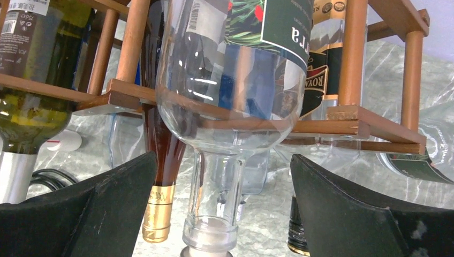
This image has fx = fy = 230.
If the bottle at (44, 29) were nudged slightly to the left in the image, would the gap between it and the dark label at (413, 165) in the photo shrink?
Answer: no
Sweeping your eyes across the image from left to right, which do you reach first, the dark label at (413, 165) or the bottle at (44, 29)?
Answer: the bottle
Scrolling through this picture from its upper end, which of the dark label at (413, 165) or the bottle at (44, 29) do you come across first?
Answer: the bottle
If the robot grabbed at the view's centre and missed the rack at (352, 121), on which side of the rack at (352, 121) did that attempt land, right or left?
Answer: left
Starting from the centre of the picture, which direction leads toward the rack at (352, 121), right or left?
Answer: right
